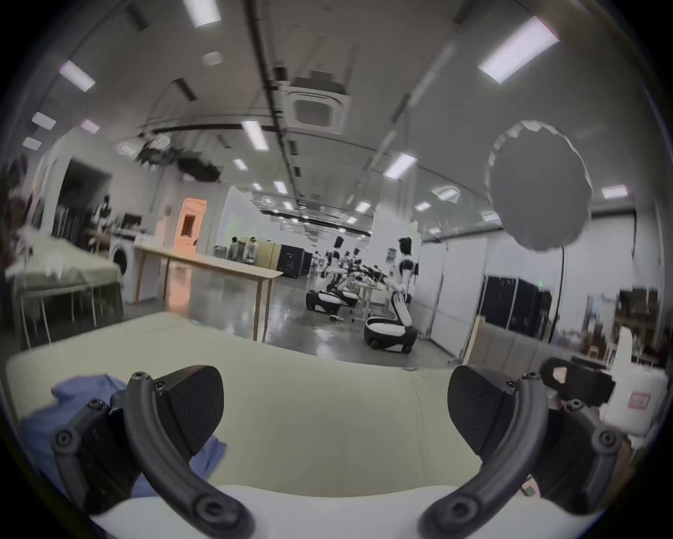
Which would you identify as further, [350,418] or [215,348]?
[215,348]

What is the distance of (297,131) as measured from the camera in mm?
5532

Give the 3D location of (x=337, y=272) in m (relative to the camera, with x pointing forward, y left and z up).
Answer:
(3.855, -0.008, -0.045)

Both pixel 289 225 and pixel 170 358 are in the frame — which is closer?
pixel 170 358

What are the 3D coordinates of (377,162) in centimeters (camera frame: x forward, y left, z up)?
(525.7, -118.9, 316.6)

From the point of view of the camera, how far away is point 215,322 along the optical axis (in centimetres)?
219.5

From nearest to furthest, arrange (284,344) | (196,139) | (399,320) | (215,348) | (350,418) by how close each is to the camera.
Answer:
(350,418) → (215,348) → (284,344) → (399,320) → (196,139)

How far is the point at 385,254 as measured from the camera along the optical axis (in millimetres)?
6023

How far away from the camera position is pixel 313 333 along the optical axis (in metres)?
2.71

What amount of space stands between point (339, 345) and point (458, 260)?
7.535ft

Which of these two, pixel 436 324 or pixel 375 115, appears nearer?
pixel 436 324

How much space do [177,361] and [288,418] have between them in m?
0.49

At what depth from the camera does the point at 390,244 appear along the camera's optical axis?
603.5cm

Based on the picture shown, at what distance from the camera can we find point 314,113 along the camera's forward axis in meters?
2.54

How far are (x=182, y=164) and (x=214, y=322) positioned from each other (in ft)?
19.93

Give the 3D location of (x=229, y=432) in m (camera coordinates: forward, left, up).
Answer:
(0.361, 0.284, -0.429)

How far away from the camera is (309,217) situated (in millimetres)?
8396

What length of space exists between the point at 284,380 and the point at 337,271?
3.18 m

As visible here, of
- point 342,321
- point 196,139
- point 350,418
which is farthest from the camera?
point 196,139

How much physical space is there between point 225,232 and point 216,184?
1805 millimetres

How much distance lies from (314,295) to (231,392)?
3280 millimetres

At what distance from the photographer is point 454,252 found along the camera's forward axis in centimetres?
303.8

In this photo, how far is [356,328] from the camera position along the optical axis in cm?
332.7
